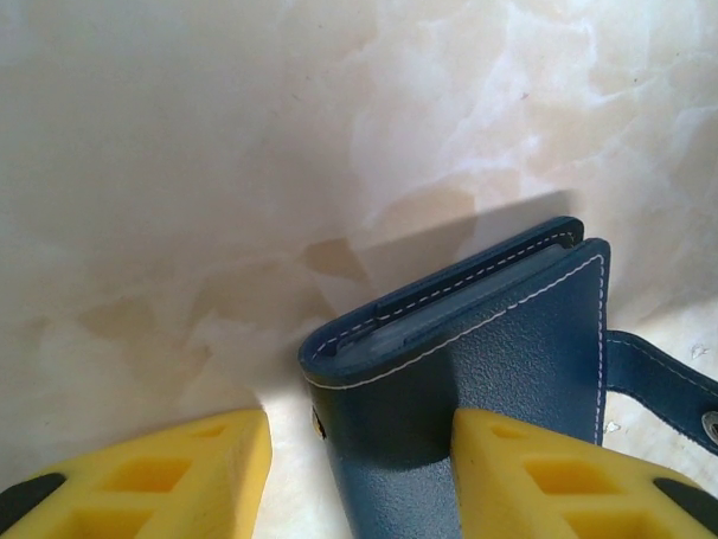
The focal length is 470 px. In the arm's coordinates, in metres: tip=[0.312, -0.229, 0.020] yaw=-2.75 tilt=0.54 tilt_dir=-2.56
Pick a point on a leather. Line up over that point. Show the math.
Leather: at (646, 373)
Going straight down, the gripper lands at: (356, 428)
Offset right in the image ≈ 0.078 m
Offset up in the image ≈ -0.005 m, ignoring height (the point only appears above the landing spot because of the viewpoint)
Image right, in the arm's axes = (cos(yaw), sin(yaw)) = (cos(-2.75), sin(-2.75)) = (-0.924, -0.382)
Image up, in the arm's axes = (-sin(yaw), cos(yaw)) = (0.382, -0.924)
Move = offset right × image right + offset up × image up = 0.078 × (-0.924, -0.382) + (-0.005) × (0.382, -0.924) = (-0.074, -0.025) m
New position = tip + move = (0.312, -0.229) + (-0.074, -0.025) = (0.238, -0.254) m
Distance to move = √((-0.074)² + (-0.025)²) = 0.078 m
Lined up already (within 0.02 m)? 0.078 ≥ 0.02, so no
